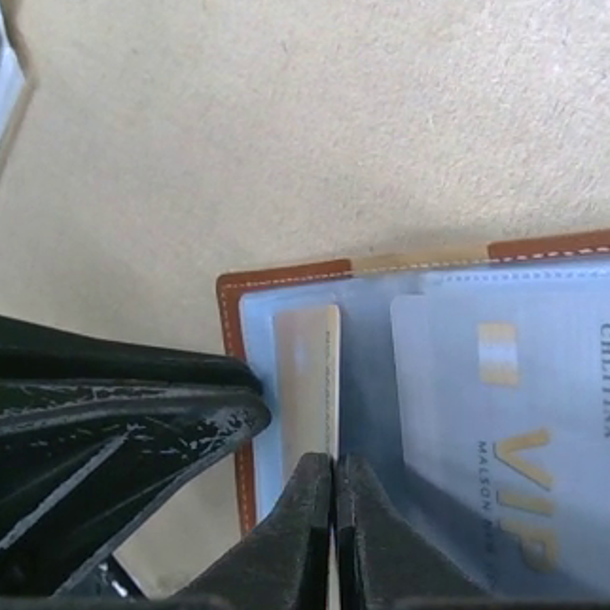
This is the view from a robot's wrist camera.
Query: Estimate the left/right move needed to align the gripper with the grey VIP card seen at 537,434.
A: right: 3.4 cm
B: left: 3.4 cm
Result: A: right: 3.4 cm
